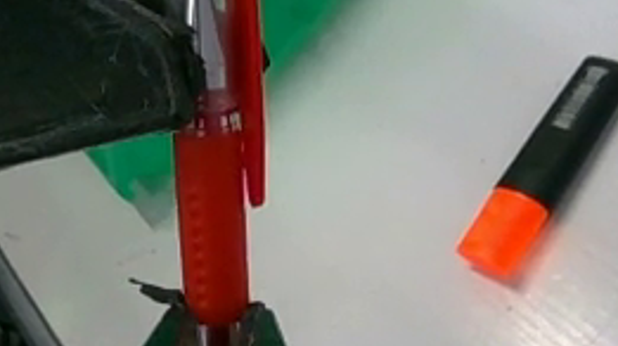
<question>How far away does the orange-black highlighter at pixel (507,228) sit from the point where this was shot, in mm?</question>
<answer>377</answer>
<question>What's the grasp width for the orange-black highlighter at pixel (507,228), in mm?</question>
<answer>25</answer>
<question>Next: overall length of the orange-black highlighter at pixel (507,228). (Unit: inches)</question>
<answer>4.1</answer>
